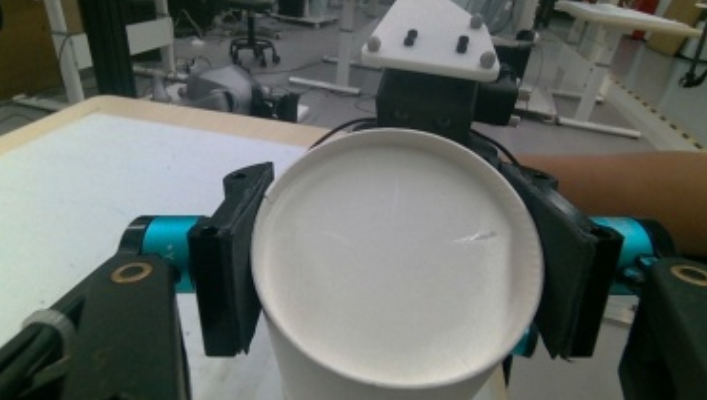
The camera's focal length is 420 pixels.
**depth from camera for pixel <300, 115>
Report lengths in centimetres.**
224.0 centimetres

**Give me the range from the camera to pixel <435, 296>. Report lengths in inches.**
3.2 inches

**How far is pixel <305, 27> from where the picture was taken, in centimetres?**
451.5 centimetres

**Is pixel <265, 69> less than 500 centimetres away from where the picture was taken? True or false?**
true

